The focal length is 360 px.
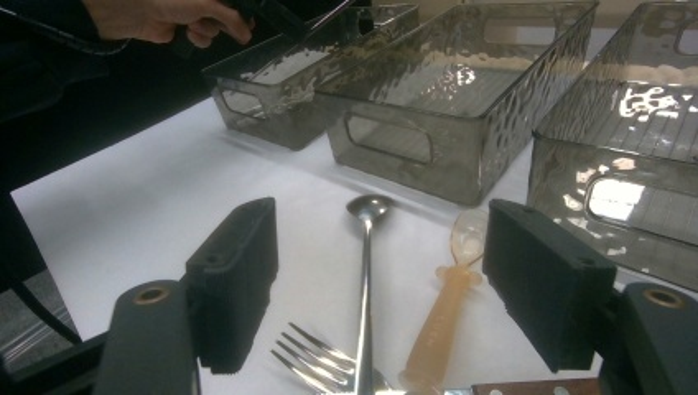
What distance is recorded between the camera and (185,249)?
29.9 centimetres

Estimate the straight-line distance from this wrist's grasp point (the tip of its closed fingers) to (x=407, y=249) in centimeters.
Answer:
14.8

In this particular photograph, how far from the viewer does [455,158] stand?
250mm

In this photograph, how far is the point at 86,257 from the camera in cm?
31.6

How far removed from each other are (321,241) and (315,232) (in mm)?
11

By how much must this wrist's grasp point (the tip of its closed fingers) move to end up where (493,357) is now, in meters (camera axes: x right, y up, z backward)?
(0.066, -0.077, -0.073)

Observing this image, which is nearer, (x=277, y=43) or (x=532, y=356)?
(x=532, y=356)

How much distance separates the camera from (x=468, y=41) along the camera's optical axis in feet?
1.498

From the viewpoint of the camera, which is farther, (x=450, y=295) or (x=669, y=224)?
(x=669, y=224)

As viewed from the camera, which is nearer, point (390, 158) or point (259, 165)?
point (390, 158)

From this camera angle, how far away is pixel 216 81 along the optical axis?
16.24 inches

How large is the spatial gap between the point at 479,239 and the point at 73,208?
0.416m

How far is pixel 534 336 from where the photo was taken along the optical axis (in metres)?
0.079

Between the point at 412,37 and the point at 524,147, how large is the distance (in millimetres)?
179

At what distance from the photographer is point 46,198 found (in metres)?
0.416

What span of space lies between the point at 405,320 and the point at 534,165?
4.66 inches

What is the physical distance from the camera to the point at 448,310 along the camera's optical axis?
194 millimetres

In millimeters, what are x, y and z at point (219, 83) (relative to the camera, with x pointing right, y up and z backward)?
(-149, 132, -412)

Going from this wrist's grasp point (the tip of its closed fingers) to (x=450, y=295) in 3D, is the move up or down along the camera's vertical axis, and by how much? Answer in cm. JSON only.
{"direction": "down", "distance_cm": 4.9}

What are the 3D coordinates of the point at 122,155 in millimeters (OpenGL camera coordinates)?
(-297, 55, -468)

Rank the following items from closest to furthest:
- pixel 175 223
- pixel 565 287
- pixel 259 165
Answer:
pixel 565 287
pixel 175 223
pixel 259 165

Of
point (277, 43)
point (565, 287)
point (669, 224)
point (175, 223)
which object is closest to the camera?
point (565, 287)

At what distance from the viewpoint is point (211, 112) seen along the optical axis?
52.8 cm

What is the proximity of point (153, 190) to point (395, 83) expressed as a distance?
0.948 ft

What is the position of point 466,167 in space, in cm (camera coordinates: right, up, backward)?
(8.2, 2.1, -24.9)

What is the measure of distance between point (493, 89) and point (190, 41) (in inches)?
13.63

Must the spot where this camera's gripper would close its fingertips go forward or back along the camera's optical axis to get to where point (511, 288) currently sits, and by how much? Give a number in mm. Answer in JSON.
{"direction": "back", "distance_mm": 25}
